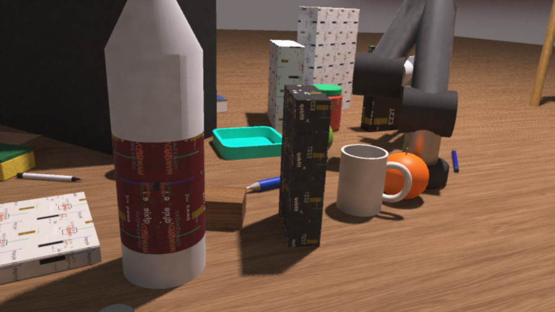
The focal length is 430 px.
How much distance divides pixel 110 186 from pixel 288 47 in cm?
48.8

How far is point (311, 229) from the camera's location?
1.710 feet

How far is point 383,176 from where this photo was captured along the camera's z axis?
60.4 cm

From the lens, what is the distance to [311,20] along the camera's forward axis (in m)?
1.07

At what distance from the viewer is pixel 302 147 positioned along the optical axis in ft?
1.59

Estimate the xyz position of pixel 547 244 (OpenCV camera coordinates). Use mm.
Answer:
(347, 114, 558)

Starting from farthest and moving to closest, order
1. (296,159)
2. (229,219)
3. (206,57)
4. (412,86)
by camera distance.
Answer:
1. (206,57)
2. (412,86)
3. (229,219)
4. (296,159)

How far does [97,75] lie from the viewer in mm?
773

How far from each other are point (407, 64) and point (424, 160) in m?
0.23

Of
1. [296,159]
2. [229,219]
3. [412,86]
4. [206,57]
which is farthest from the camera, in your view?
[206,57]

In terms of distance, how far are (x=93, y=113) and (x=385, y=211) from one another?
55.2 cm

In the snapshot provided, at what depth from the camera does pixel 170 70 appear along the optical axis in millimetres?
374

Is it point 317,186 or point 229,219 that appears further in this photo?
point 229,219

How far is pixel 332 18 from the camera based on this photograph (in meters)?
1.11

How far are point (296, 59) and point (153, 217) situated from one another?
0.63m

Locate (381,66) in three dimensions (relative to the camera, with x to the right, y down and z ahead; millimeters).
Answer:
(177, -153, 740)

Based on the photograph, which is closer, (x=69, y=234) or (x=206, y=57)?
(x=69, y=234)

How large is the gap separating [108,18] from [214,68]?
247 millimetres

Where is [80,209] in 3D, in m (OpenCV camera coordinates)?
(-0.251, 0.068, 0.552)

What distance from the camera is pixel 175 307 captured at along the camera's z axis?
413mm

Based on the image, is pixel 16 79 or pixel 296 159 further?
pixel 16 79

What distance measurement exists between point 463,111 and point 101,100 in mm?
1023

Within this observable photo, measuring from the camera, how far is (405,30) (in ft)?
2.42
